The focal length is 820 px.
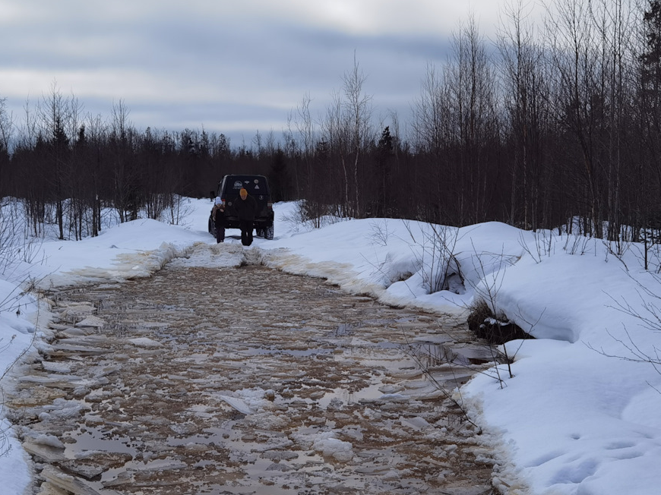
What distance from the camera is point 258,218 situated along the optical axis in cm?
2604

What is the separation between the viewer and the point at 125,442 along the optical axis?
641 centimetres

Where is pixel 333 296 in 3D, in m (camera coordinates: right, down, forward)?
(0.07, 0.93, 15.29)

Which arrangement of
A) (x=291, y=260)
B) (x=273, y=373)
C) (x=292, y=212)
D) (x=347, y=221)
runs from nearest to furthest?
(x=273, y=373)
(x=291, y=260)
(x=347, y=221)
(x=292, y=212)

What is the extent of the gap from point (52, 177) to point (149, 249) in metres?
8.88

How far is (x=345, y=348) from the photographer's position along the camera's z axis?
10.2 meters

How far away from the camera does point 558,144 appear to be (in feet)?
55.4

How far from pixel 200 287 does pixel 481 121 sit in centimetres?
1037

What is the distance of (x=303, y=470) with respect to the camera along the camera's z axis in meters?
5.85

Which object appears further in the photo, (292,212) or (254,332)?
(292,212)

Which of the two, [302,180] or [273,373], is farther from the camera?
[302,180]

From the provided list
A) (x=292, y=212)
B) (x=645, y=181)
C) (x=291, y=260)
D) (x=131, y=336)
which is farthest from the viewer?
(x=292, y=212)

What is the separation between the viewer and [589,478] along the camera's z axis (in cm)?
515

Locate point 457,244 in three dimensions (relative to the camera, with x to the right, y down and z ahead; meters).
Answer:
(2.43, -0.05, 15.73)

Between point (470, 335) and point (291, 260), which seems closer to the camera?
point (470, 335)

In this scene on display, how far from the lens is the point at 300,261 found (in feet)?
68.4

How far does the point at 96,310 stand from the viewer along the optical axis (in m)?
12.9

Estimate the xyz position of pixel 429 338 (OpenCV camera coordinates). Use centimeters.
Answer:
(133, 122, 1087)

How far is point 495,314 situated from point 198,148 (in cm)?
6132

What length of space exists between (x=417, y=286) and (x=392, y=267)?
1556 mm

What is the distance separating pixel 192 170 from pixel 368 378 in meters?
52.4

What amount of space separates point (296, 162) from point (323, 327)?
144 ft

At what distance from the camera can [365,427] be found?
693 centimetres
